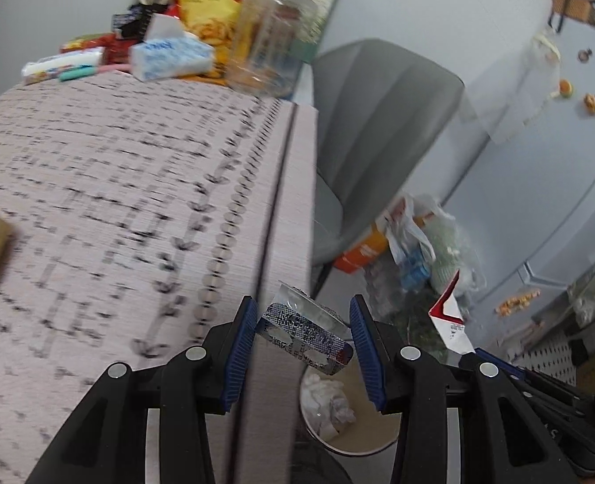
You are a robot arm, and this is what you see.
How far away does the spot at [515, 211] sit from the point where this was shot?
[A] 15.9 cm
[B] 42.0 cm
[C] 68.2 cm
[D] 25.9 cm
C

So how far away from us is the spot at [337, 12] in this picture?
[A] 95.4 cm
[B] 59.5 cm
B

How far from the camera would you say the spot at [169, 266] is?
[A] 8.2 cm
[B] 16.4 cm
[C] 4.1 cm
B

What distance is the spot at [259, 312] from the camera at?
[A] 8.3 cm
[B] 16.4 cm
B

How far off is the spot at [169, 266] from the spot at [259, 312]?
[A] 11.0 cm
[B] 3.9 cm
[C] 6.6 cm
[D] 18.5 cm
C

Find the real distance, not the image one, between the spot at [254, 407] and the spot at [115, 136].
[A] 28.6 cm
[B] 14.5 cm
A

Could you figure out which of the spot at [115, 136] and the spot at [95, 247] is farther away?
[A] the spot at [95, 247]
[B] the spot at [115, 136]
B

Give the depth of the spot at [254, 407] relative to the camera.
[A] 6.4 cm
[B] 12.6 cm
B

